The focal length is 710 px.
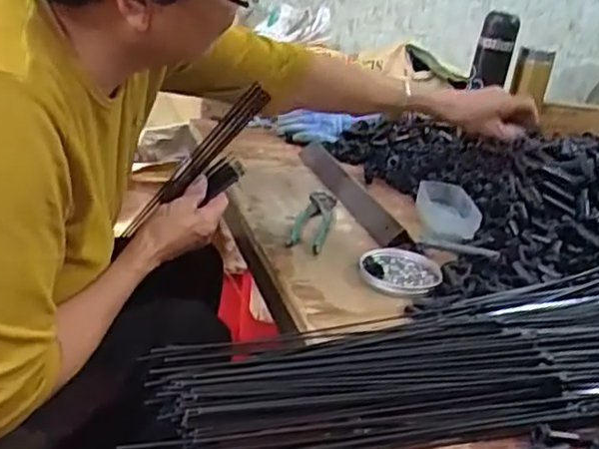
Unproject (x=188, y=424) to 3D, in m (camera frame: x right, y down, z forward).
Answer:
(-0.079, 0.141, 0.503)

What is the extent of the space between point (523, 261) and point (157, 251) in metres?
0.41

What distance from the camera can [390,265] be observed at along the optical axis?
780mm

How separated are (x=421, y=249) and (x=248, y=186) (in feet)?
0.86

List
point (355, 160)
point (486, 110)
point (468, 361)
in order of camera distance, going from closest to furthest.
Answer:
1. point (468, 361)
2. point (486, 110)
3. point (355, 160)

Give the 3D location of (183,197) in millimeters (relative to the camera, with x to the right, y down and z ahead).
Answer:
(-132, -31, 809)

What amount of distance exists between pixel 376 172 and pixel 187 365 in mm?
553

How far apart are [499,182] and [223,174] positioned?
0.38 meters

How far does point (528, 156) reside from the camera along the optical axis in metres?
1.04

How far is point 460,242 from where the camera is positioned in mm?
835

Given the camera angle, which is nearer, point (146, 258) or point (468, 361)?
point (468, 361)

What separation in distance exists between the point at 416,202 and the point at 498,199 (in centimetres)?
10.7

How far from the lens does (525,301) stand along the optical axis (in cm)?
69.2

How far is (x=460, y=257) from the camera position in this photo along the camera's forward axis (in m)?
0.80

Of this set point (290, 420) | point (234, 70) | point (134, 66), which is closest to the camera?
point (290, 420)

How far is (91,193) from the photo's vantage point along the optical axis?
0.67 metres

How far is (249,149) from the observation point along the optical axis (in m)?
1.08

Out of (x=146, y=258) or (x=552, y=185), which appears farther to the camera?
(x=552, y=185)

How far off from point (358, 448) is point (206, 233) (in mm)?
363

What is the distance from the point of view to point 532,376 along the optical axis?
0.58 meters

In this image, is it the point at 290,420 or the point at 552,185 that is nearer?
the point at 290,420

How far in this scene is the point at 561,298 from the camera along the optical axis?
70.6 centimetres

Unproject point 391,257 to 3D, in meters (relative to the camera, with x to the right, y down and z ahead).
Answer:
(0.104, 0.038, 0.795)
